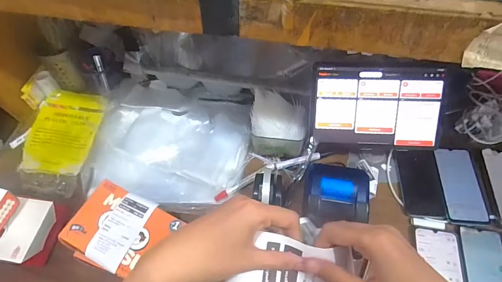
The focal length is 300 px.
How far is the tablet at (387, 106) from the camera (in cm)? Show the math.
Edge pixels: (311, 102), (444, 107)
True size: about 25.8 cm
Apparent size = sqrt((444 - 311)^2 + (107 - 102)^2) = 133 px
Depth = focal length * true size / apparent size = 300 * 25.8 / 133 = 58.2 cm
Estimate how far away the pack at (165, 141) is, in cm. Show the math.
Edge pixels: (95, 141), (248, 141)
True size: about 34.7 cm
Apparent size = 248 - 95 = 153 px
Depth = focal length * true size / apparent size = 300 * 34.7 / 153 = 68.0 cm
